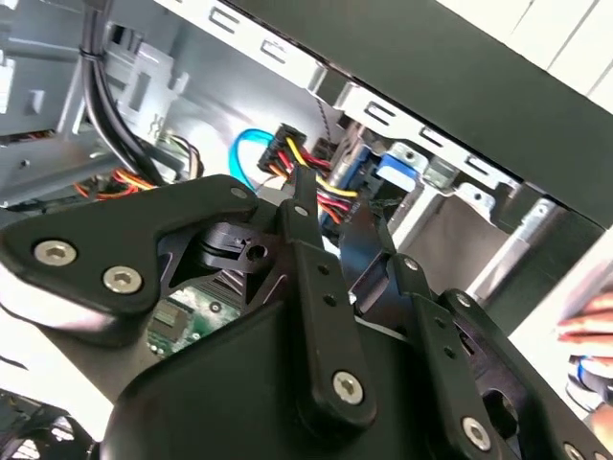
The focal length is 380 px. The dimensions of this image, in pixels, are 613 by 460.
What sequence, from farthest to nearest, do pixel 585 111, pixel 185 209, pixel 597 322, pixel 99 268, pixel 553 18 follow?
pixel 597 322 > pixel 553 18 > pixel 585 111 > pixel 185 209 > pixel 99 268

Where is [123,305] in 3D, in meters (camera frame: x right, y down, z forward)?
(-0.030, 0.013, 0.062)

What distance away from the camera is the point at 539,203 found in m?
0.156

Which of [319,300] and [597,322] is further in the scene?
[597,322]

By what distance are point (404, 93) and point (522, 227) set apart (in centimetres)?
7.7

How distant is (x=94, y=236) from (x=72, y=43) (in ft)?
0.841

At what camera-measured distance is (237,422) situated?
0.057 m

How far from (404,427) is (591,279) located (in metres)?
0.364

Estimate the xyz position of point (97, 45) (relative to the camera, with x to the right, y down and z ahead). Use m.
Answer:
(-0.099, -0.087, 0.179)

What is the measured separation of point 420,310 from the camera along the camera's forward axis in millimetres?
95

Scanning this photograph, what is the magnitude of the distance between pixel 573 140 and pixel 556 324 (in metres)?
0.282

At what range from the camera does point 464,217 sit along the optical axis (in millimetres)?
254

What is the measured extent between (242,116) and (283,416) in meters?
0.291

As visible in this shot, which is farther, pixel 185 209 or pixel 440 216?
pixel 440 216

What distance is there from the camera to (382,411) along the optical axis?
0.230ft

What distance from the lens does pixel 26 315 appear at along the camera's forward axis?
6.2 centimetres

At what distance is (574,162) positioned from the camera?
0.144m

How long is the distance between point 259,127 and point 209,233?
0.782 feet

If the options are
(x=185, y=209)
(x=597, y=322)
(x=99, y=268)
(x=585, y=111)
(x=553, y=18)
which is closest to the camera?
(x=99, y=268)

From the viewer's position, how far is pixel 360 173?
0.176m

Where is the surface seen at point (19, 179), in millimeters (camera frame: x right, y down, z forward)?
(-157, -27, 206)

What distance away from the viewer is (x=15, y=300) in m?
0.061
